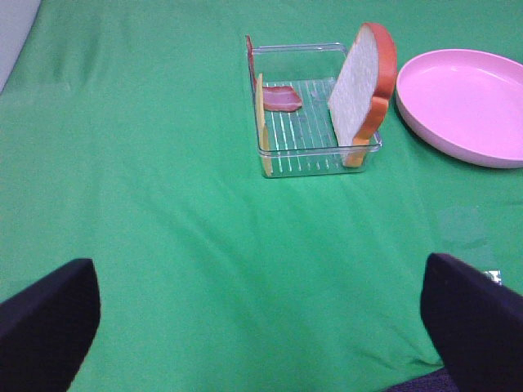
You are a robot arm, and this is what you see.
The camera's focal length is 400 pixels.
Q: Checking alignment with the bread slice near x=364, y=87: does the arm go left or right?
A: right
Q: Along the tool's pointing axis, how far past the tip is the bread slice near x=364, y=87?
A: 13 inches
